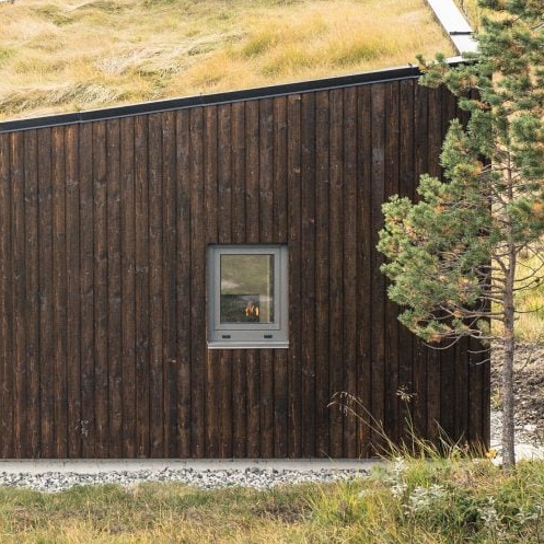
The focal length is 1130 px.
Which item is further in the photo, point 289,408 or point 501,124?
point 289,408

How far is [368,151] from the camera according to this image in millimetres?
9733

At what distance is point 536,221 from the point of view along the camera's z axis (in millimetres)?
7466

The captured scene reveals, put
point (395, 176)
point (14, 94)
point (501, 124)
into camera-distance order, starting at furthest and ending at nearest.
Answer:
point (14, 94) > point (395, 176) > point (501, 124)

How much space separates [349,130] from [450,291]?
194cm

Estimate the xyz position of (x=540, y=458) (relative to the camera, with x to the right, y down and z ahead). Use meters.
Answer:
(2.19, 1.52, 9.36)

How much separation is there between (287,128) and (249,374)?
2154 millimetres

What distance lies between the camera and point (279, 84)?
9.60 meters

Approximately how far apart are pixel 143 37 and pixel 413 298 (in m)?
6.13

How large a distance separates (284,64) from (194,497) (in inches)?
176

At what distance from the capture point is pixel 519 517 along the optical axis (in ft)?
24.0

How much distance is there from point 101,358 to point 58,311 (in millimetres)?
554

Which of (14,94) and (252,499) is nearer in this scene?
(252,499)

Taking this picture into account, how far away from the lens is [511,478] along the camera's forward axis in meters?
7.88

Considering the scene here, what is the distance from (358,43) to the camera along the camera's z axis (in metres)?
11.4

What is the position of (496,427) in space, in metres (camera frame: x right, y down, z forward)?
(2.30, 1.59, 11.74)

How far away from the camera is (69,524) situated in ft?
27.9

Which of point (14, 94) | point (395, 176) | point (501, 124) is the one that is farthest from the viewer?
point (14, 94)

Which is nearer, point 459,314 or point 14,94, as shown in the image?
point 459,314

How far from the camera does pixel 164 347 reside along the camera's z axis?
9.87 meters

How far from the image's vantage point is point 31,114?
10.8 metres

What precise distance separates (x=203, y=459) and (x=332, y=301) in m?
1.76

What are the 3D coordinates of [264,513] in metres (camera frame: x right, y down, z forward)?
(-0.06, 1.85, 8.80)
